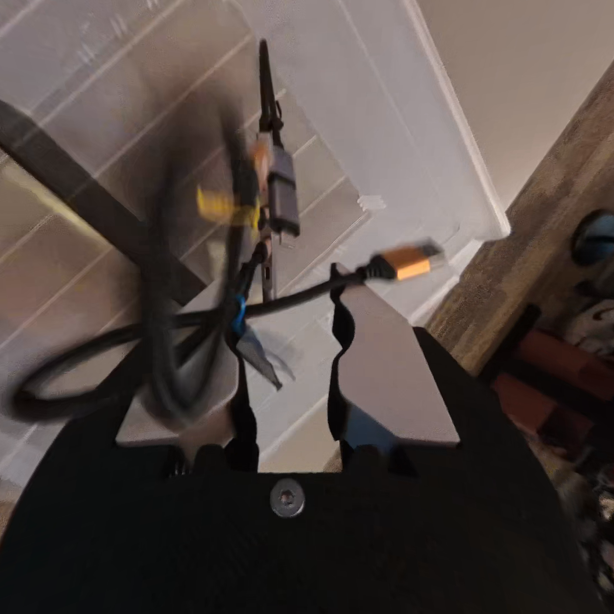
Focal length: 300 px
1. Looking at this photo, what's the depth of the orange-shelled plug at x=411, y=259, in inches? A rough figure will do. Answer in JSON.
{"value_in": 5}
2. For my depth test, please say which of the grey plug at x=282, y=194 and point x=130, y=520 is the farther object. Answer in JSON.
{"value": "grey plug at x=282, y=194"}
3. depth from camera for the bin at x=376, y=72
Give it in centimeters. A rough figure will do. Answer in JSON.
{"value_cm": 13}
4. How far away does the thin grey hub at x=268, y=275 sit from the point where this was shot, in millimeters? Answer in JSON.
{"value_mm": 137}
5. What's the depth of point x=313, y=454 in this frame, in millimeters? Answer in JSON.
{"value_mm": 301}
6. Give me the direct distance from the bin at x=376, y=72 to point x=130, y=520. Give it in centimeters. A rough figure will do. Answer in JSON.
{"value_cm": 18}
